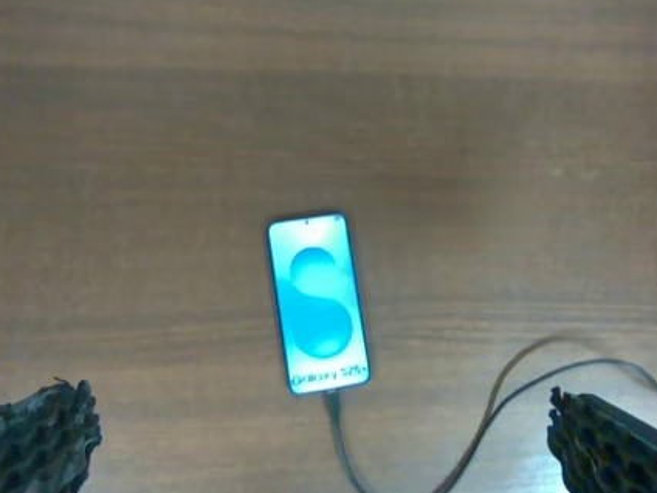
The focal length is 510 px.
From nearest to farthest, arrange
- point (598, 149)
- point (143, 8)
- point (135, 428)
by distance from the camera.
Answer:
point (135, 428) < point (143, 8) < point (598, 149)

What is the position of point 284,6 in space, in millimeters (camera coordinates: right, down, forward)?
(-44, -240, 498)

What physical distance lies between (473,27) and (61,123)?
41.9cm

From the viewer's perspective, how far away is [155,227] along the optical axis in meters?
0.461

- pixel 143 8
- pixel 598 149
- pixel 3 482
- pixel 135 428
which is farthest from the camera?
pixel 598 149

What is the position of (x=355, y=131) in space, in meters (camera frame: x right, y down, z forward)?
(0.027, -0.114, 0.494)

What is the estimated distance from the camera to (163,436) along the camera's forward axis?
17.48 inches

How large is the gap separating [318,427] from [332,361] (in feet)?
0.199

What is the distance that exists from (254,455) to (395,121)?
34.1cm

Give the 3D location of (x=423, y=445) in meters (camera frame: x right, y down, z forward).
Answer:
(0.089, 0.186, 0.470)

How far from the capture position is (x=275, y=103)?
0.487 meters

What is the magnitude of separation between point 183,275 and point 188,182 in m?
0.086

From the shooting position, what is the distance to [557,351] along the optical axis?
0.495m

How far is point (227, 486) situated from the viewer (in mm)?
446

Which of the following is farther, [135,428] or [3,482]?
[135,428]

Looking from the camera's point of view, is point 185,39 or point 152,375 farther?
point 185,39

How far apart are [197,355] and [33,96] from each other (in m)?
0.282

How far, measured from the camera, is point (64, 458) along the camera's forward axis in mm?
87

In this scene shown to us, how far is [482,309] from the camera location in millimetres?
491

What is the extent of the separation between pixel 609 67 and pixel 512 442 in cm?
40.7

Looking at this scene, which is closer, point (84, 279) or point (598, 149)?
point (84, 279)

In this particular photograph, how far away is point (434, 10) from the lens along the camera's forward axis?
20.40 inches

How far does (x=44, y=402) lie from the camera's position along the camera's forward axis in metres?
0.083
